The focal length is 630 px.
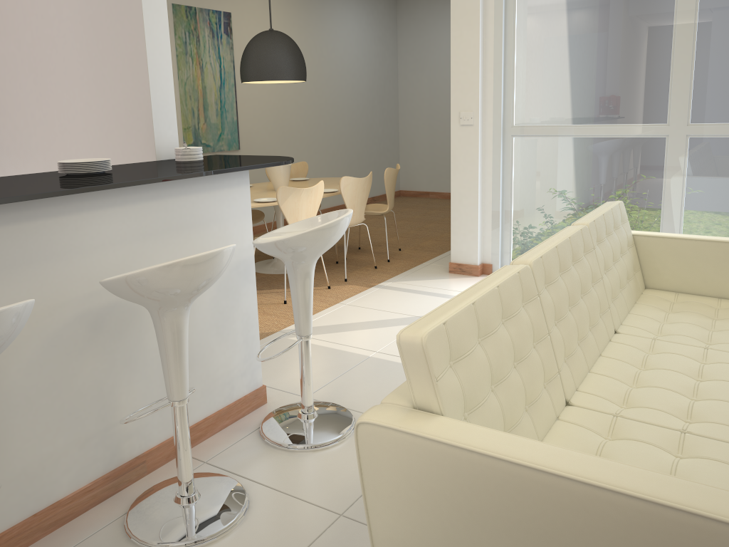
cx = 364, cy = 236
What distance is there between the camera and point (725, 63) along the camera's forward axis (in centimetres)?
433

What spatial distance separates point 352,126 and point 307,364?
671 centimetres

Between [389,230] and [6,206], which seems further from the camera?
[389,230]

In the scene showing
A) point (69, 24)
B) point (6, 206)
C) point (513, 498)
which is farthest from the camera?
point (69, 24)

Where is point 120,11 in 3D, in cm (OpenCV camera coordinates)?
(-124, -115, 321)

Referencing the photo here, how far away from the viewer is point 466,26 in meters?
5.10

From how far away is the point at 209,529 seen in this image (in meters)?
2.18

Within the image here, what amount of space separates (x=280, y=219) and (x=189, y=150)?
9.03 ft

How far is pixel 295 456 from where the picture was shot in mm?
2686

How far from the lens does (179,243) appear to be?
8.65 feet

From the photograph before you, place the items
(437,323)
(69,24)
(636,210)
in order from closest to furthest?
(437,323) < (69,24) < (636,210)

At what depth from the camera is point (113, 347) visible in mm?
2407

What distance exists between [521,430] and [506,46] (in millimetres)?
3973

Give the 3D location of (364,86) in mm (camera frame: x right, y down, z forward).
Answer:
(5, -2228, 9380)

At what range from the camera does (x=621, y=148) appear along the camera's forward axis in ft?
15.7

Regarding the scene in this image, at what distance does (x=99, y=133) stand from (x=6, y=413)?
1837 millimetres

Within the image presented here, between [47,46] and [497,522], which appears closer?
[497,522]

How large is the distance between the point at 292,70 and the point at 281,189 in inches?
52.9

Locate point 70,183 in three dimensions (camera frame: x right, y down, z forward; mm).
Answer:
(-1060, -190, 2269)

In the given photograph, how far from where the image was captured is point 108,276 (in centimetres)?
236

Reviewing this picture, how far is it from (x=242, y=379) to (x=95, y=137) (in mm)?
1608

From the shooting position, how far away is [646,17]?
14.9ft
